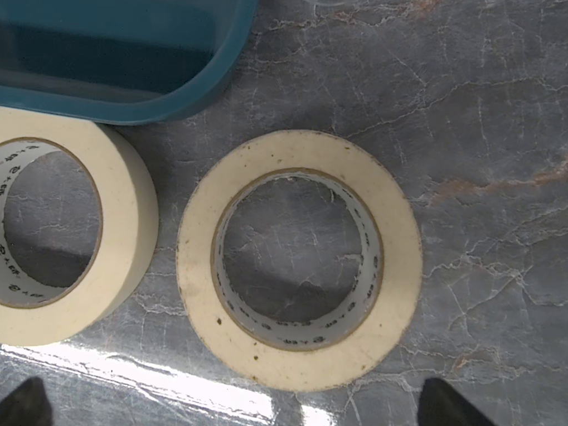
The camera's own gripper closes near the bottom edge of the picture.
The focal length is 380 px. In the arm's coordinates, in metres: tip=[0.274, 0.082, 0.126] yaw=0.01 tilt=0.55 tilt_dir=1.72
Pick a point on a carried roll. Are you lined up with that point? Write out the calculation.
Carried roll: pixel (15, 310)
Spot straight below the gripper: (246, 313)
Gap right in the picture: about -0.116 m
Gap up in the picture: about -0.001 m
Picture right, in the arm's axes = (cos(yaw), sin(yaw)) = (cos(0.01), sin(0.01)) = (1.000, 0.010)
Picture up, in the arm's axes = (-sin(yaw), cos(yaw)) = (-0.010, 1.000)
Move = gap right * picture right + gap up * picture up = -0.116 * (1.000, 0.010) + (-0.001) * (-0.010, 1.000) = (-0.116, -0.002) m
Target = tip + move = (0.274, 0.082) + (-0.116, -0.002) = (0.158, 0.080) m
Length of the move = sqrt((-0.116)^2 + (-0.002)^2) = 0.116 m
Lined up (within 0.02 m)? 0.116 >= 0.02, so no
